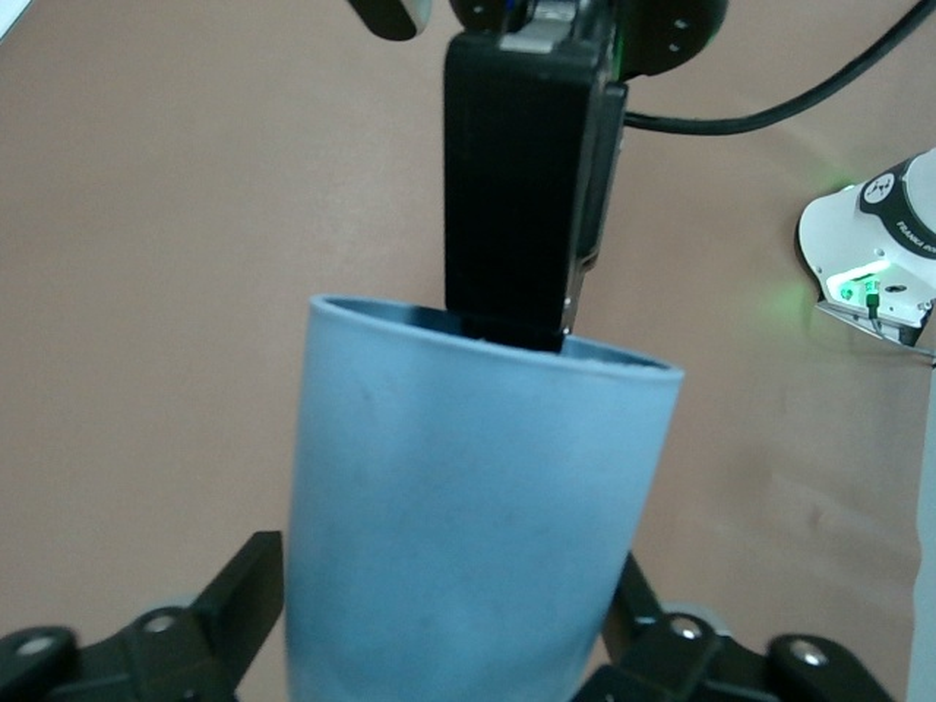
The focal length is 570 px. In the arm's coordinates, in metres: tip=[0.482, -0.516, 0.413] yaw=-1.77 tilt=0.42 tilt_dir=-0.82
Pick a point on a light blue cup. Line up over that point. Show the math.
Light blue cup: pixel (468, 512)
Spot straight below the gripper: (437, 571)
Offset right in the picture: about -0.011 m (as if seen from straight overhead; perspective puts the point's pixel right of the landing spot)
Offset up in the picture: about 0.018 m
Picture right, in the arm's axes = (cos(yaw), sin(yaw)) = (cos(-1.77), sin(-1.77)) = (-0.198, -0.980)
Picture up, in the arm's axes = (-sin(yaw), cos(yaw)) = (0.980, -0.198)
Move = offset right * picture right + offset up * picture up = -0.011 * (-0.198, -0.980) + 0.018 * (0.980, -0.198) = (0.020, 0.007) m
New position = tip + move = (0.482, -0.516) + (0.020, 0.007) = (0.502, -0.509) m
Distance to move = sqrt(0.020^2 + 0.007^2) = 0.021 m
Lined up before the move (within 0.02 m)? 0.021 >= 0.02, so no
